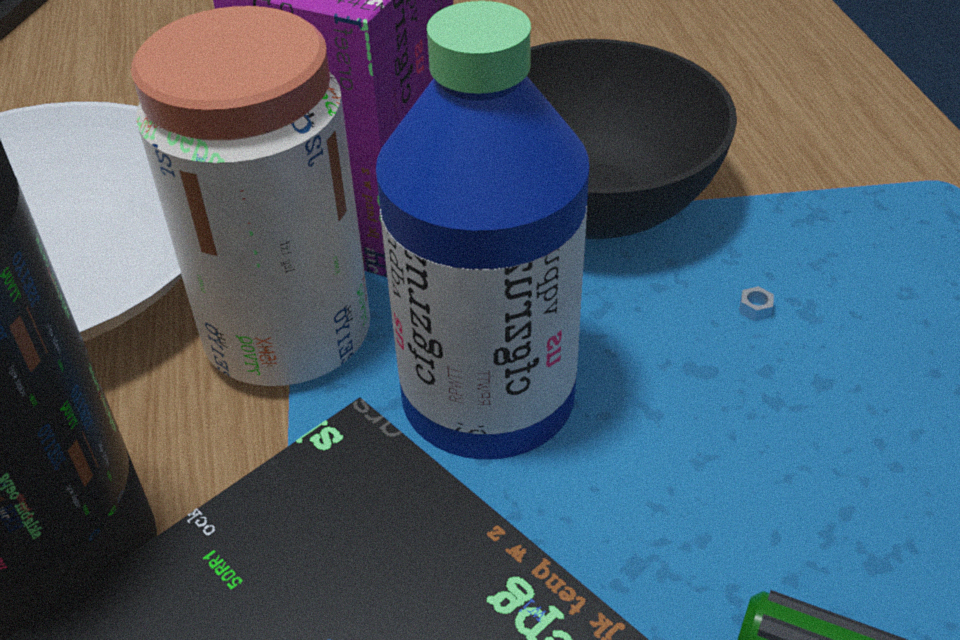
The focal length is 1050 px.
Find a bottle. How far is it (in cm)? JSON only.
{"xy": [484, 242], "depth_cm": 31.8}
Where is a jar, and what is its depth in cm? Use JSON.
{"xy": [256, 190], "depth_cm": 34.7}
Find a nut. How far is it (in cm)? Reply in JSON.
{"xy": [758, 298], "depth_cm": 44.6}
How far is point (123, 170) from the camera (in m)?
0.507
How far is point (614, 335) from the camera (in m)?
0.436
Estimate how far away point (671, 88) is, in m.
0.502
